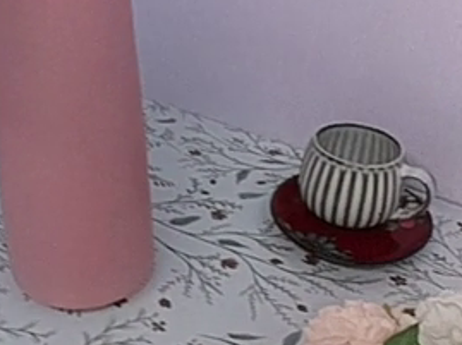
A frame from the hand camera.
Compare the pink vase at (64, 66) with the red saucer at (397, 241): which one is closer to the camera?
The pink vase
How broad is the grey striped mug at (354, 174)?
~0.120m
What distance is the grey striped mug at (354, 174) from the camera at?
~0.488m
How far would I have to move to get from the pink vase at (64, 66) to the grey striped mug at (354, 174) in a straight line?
~0.269m
